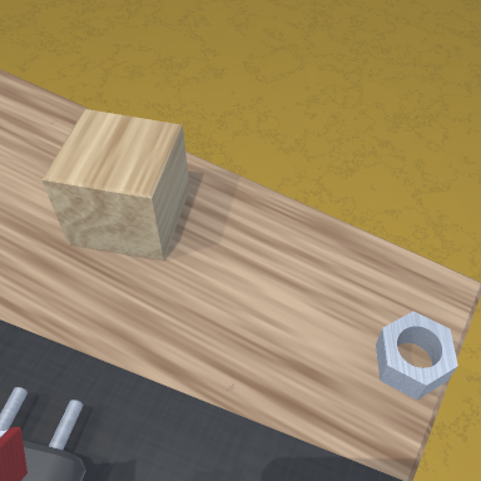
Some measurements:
Operator: Measure the gap from the fingertips to the block located at (119, 183). Roughly is fine.
Robot: I'd put it at 0.12 m.
Operator: Tell me the sideways offset of the nut located at (427, 341) relative to the end effector. Roughly is fine.
Robot: 0.06 m right, roughly.
Operator: Is the gripper's aim off pixel (155, 410) by no more than 0.03 m?
Robot: No
Operator: Which is nearer the gripper: the plug located at (50, 456), or pixel (119, 246)?
Robot: Closest is the plug located at (50, 456).
Operator: Where does pixel (412, 385) sit, left or right, with respect to the gripper?
Robot: It's right for pixel (412, 385).
Operator: Find the distance between the nut located at (427, 341) and the camera. Roughly is fine.
Robot: 0.21 m, roughly.
